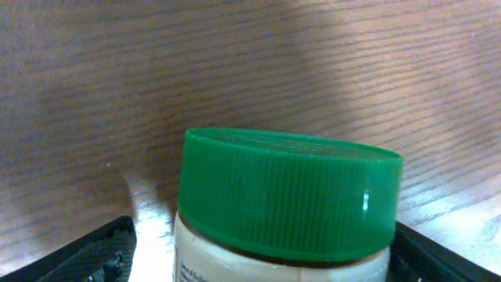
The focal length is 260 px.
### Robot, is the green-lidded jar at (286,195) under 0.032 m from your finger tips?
no

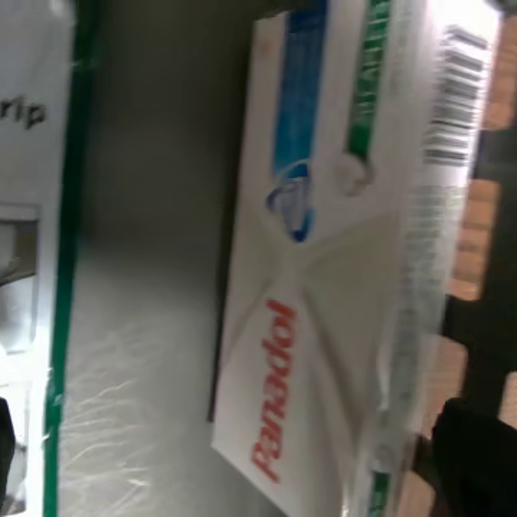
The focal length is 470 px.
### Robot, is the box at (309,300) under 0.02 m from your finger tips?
no

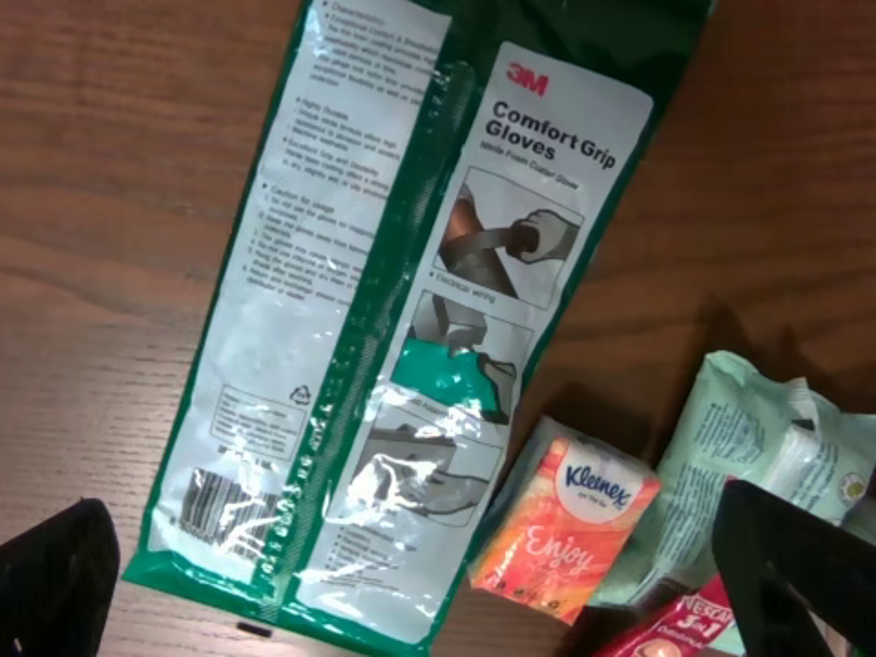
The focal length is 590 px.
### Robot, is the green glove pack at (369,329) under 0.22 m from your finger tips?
yes

